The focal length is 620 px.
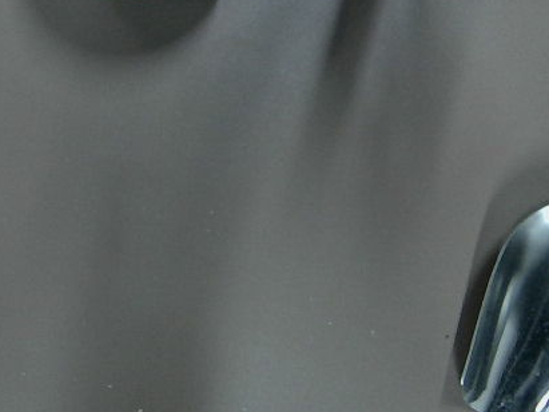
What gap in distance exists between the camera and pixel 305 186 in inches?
15.53

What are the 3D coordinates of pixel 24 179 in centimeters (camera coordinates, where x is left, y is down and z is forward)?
(16.0, -1.7, 38.6)

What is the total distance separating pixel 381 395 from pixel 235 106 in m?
0.202

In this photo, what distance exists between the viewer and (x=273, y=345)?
1.273ft

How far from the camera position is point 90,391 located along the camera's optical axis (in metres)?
0.381

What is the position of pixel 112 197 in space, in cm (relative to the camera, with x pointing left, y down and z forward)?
(10.3, -0.6, 38.8)

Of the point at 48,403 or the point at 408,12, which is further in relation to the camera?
the point at 408,12

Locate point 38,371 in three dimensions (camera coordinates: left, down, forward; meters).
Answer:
(0.148, 0.104, 0.380)

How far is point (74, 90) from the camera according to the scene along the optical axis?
1.283ft

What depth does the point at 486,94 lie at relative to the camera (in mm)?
403

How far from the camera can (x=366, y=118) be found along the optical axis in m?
0.399

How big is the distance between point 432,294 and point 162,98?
0.693 feet

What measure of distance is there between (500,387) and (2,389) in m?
0.305

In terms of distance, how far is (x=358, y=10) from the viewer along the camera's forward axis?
1.322 ft

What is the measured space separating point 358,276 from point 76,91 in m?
0.216

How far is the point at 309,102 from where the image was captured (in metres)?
0.398

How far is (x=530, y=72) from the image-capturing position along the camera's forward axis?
0.405m

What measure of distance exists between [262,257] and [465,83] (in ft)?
0.559

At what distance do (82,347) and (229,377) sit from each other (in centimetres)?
9.4
